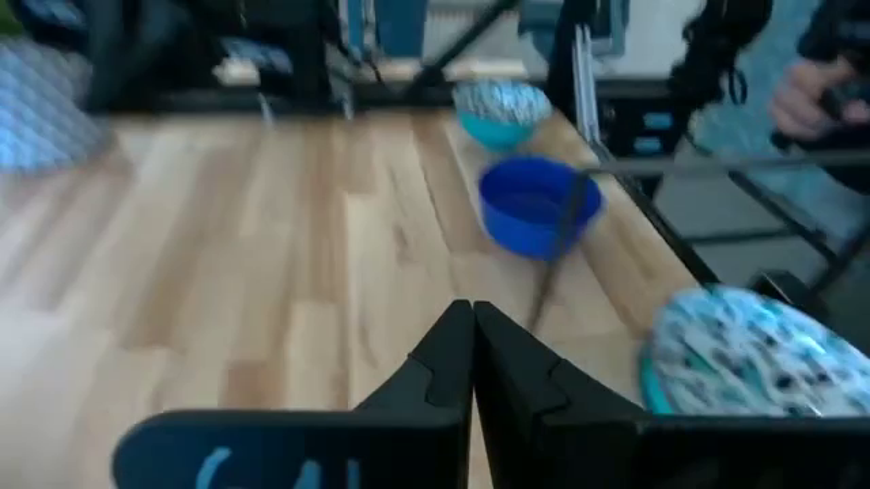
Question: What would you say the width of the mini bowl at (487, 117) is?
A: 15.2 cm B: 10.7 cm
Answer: B

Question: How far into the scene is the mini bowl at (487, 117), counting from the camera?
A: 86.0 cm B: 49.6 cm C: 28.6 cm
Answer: B

